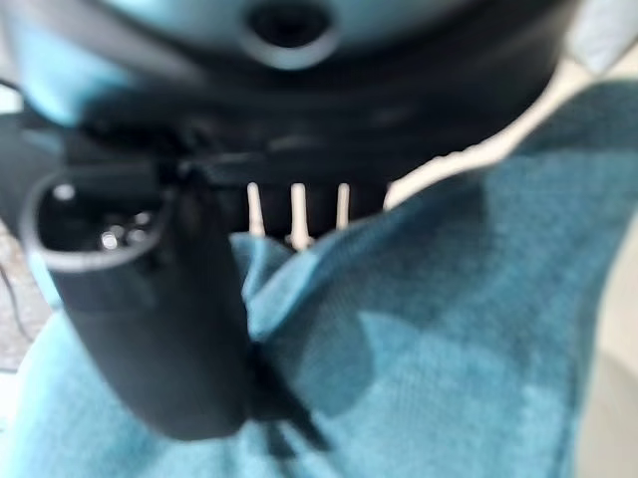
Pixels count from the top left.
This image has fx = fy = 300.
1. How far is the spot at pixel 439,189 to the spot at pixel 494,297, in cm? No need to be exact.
4cm
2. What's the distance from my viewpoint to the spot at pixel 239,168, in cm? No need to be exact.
7cm
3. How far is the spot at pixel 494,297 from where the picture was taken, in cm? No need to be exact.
9cm
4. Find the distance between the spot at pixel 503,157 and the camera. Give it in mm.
99mm
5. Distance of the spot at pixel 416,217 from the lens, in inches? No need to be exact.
4in
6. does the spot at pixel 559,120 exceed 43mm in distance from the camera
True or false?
true
